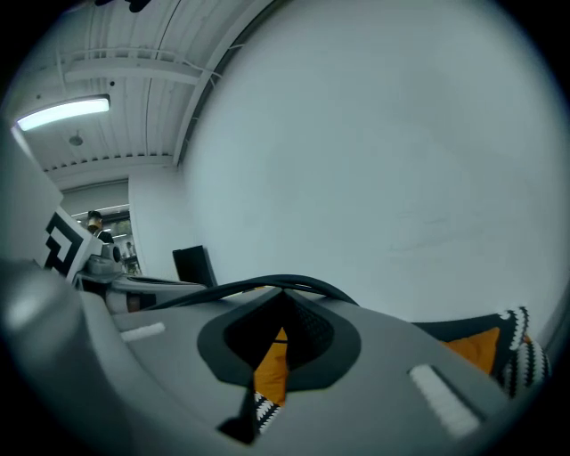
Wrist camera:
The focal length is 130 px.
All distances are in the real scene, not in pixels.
<question>Can you estimate how far the point at (x=211, y=112) is from the point at (x=316, y=179)?</question>
<answer>The segment joining the point at (x=316, y=179) and the point at (x=211, y=112) has a length of 1421 millimeters.</answer>
<question>What's the camera depth reading for the point at (x=192, y=236)?</question>
<answer>The distance from the camera to the point at (x=192, y=236) is 2107 millimeters.</answer>
<question>Estimate how far from the lens the point at (x=335, y=265) is.</question>
<answer>From the viewpoint of this photo, the point at (x=335, y=265) is 487 millimeters away.</answer>
<question>How far is the point at (x=328, y=148) to the point at (x=192, y=236)?</question>
<answer>Measured in 3D, the distance from the point at (x=328, y=148) to the point at (x=192, y=236) is 2500 millimeters.</answer>
<question>Less than 1100 millimeters between the lens and the point at (x=316, y=179)? Reply YES or NO.</question>
<answer>YES</answer>
